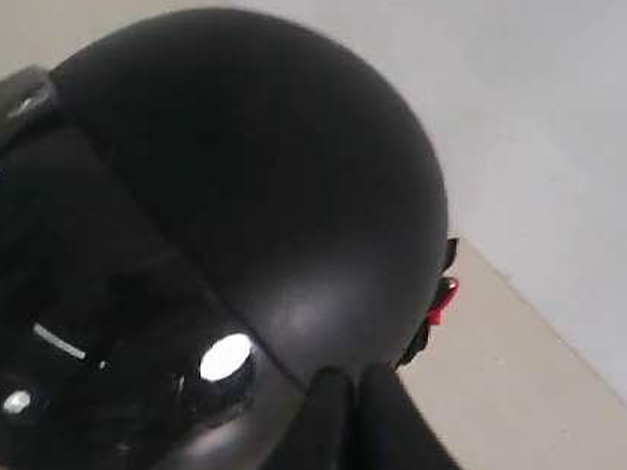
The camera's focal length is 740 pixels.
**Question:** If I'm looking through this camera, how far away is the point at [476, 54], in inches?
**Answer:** 28.6 in

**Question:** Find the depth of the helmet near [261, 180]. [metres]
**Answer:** 0.287 m

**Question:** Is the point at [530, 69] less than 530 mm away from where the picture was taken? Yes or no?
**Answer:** no

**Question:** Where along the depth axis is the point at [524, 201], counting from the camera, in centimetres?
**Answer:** 76.0 cm

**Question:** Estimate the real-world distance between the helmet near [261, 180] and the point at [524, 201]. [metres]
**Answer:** 0.531 m

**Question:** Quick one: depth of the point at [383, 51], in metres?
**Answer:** 0.820 m

